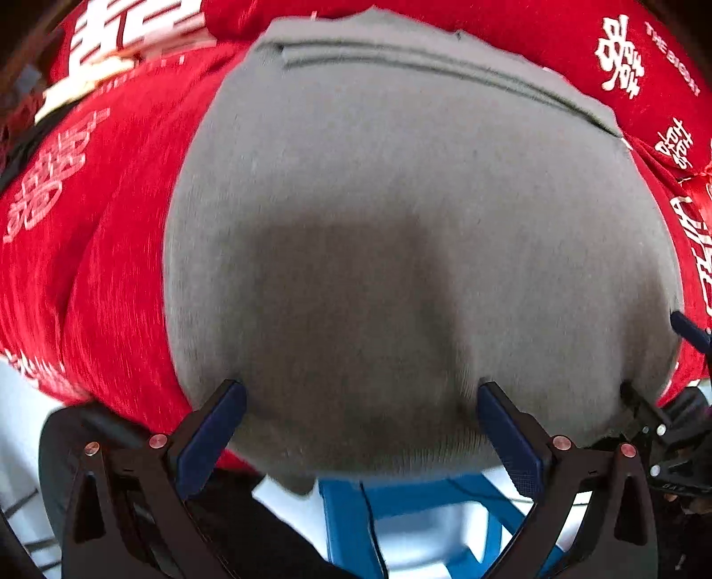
<question>Say the depth of the spot at pixel (402,345). In centimetres, please. Use a full sentence.</question>
<answer>The depth at the spot at pixel (402,345) is 11.2cm.</answer>
<question>Say the depth of the spot at pixel (459,343). In centimetres, please. Use a full sentence.</question>
<answer>The depth at the spot at pixel (459,343) is 11.2cm.</answer>
<question>Say the depth of the spot at pixel (562,236). In centimetres, please. Use a full sentence.</question>
<answer>The depth at the spot at pixel (562,236) is 12.1cm.</answer>
<question>Say the depth of the spot at pixel (297,190). In centimetres, please. Use a full sentence.</question>
<answer>The depth at the spot at pixel (297,190) is 11.9cm.</answer>
<question>Say the depth of the spot at pixel (273,223). In centimetres, please. Use a full sentence.</question>
<answer>The depth at the spot at pixel (273,223) is 11.6cm.</answer>
<question>Say the depth of the spot at pixel (352,378). In centimetres, please. Use a full sentence.</question>
<answer>The depth at the spot at pixel (352,378) is 11.0cm.</answer>
<question>Give an estimate of the distance between the spot at pixel (352,378) and the spot at pixel (562,236). In centimetres, please. Use a full sentence.</question>
<answer>The Euclidean distance from the spot at pixel (352,378) to the spot at pixel (562,236) measures 14.0cm.</answer>
<question>The spot at pixel (258,113): more than 9.8cm from the lens or not?</question>
<answer>Yes</answer>
